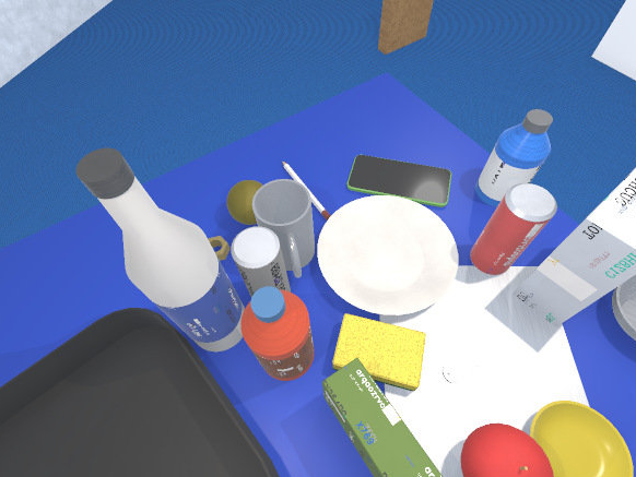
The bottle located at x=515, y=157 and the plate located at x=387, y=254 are 207mm apart.
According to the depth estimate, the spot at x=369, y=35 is 2284mm from the camera.
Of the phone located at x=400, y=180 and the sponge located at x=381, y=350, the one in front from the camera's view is the sponge.
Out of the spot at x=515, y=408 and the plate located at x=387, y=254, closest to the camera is the spot at x=515, y=408.
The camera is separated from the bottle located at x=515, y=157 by 497mm.
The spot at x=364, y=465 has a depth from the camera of 402mm.
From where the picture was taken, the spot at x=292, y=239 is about 443mm away.
